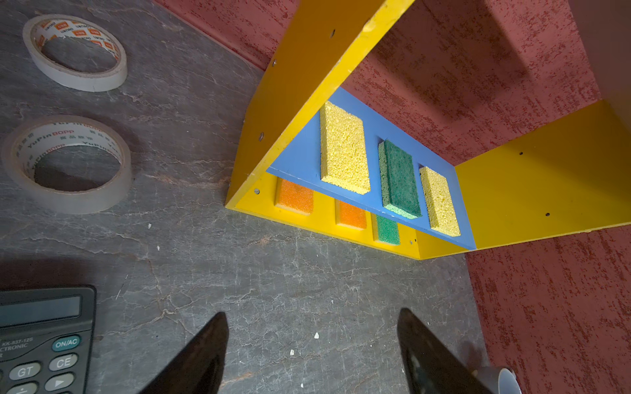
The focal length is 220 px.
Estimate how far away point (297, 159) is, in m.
0.274
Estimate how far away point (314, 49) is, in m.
0.189
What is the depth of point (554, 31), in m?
0.412
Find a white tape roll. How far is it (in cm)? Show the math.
Location: (86, 81)
Edge pixels: (65, 86), (83, 19)
Apparent size = √((83 - 65)² + (86 - 19)²) = 69 px
Actual size ≈ 9.5 cm
Distance = focal length · actual size / apparent size = 220 · 9.5 / 69 = 30.3 cm
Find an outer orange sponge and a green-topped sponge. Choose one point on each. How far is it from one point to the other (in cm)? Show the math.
Outer orange sponge: pixel (294, 197), depth ≈ 39.2 cm
Green-topped sponge: pixel (399, 193), depth ≈ 34.6 cm
Difference across the image ≈ 16.8 cm
Depth difference = 39.2 - 34.6 = 4.6 cm
Distance = √(difference across the image² + depth difference²) = √(16.8² + 4.6²) = 17.4 cm
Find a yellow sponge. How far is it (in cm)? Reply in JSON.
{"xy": [342, 142], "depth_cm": 31.2}
